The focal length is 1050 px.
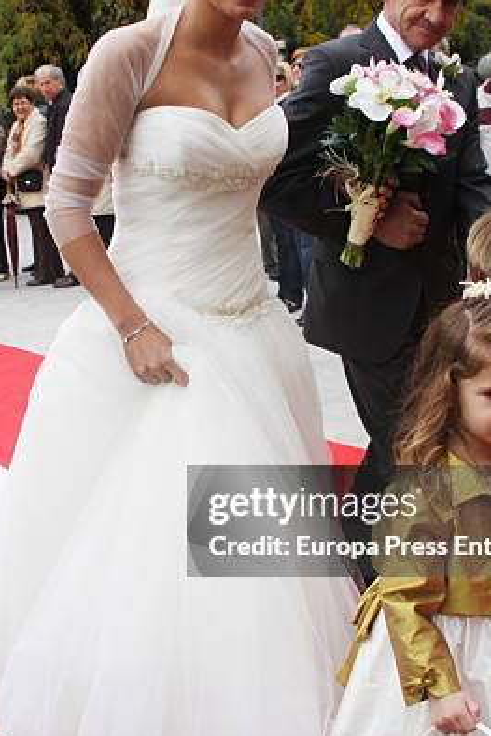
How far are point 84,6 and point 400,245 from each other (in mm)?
14643

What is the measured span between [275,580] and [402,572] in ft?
1.58

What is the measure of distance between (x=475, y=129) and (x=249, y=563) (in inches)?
54.3

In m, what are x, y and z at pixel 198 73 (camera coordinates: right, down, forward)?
(-0.11, -0.69, 2.44)

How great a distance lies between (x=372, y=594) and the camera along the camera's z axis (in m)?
2.08

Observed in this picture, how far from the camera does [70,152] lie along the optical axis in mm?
2355

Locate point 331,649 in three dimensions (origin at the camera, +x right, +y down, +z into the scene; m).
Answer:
(0.20, 0.64, 2.41)

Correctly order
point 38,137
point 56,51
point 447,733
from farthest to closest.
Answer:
point 56,51 → point 38,137 → point 447,733

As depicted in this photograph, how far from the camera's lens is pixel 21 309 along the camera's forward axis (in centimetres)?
821

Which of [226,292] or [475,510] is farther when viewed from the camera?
[226,292]

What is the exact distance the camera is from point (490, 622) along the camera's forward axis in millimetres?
1969

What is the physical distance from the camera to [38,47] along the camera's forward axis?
15.5 meters

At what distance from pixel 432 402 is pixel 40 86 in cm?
694

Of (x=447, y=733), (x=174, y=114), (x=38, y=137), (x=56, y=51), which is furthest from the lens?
(x=56, y=51)

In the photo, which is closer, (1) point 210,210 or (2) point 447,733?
(2) point 447,733

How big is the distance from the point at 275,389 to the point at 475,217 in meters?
0.75

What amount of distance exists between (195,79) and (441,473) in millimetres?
1102

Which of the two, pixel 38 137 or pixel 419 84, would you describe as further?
pixel 38 137

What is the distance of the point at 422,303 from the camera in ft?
9.33

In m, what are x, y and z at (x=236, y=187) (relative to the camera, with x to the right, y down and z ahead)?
(-0.02, -0.43, 2.48)

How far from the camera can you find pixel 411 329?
2823mm

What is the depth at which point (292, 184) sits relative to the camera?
9.16 feet

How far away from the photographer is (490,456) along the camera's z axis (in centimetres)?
203
